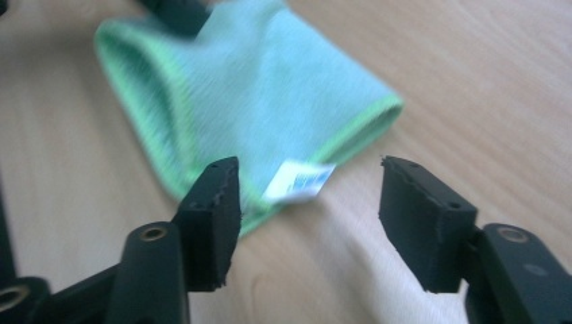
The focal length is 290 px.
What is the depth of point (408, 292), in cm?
12.7
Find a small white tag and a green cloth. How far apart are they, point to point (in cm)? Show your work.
Small white tag: at (297, 184), depth ≈ 13.7 cm
Green cloth: at (251, 91), depth ≈ 16.3 cm
Difference across the image ≈ 5.5 cm
Depth difference = 16.3 - 13.7 = 2.6 cm
Total distance = √(difference across the image² + depth difference²) = √(5.5² + 2.6²) = 6.1 cm
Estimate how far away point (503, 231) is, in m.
0.066
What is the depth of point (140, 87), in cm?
15.9
